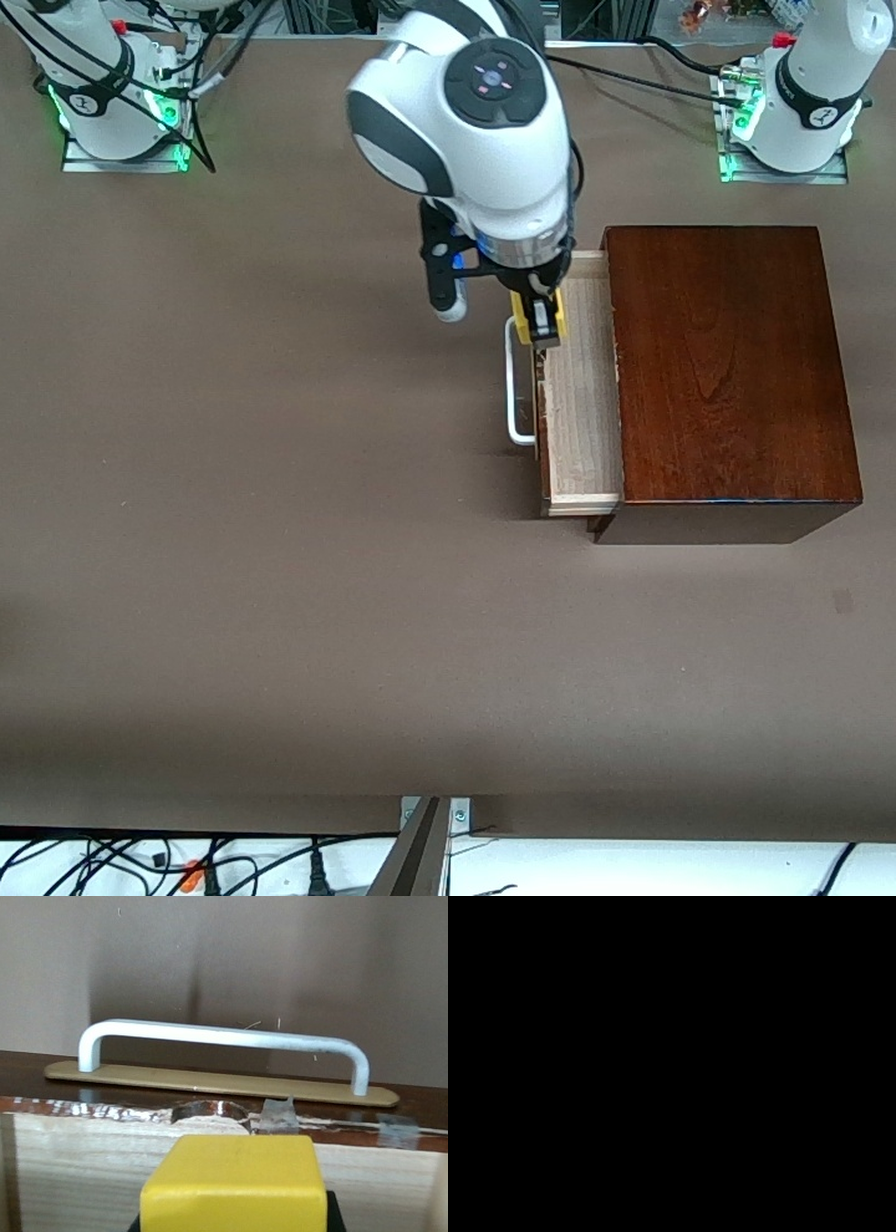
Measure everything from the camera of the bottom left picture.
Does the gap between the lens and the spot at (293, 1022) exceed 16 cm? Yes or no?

Yes.

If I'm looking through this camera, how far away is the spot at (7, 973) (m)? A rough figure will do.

0.41 m.

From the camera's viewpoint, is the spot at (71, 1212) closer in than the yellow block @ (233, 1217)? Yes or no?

No.

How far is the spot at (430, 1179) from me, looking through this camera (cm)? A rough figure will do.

Looks like 29 cm.

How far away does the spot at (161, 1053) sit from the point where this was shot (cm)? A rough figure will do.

About 42 cm.

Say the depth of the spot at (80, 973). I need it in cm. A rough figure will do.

I'd say 40 cm.

